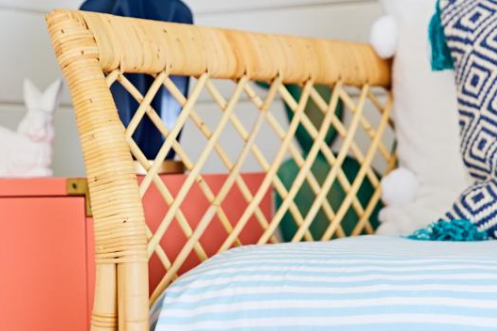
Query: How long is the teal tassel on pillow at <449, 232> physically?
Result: 0.3 feet.
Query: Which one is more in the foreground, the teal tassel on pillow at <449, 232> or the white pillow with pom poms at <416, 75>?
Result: The teal tassel on pillow.
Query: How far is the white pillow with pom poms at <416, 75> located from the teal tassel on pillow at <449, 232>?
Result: 1.4 feet.
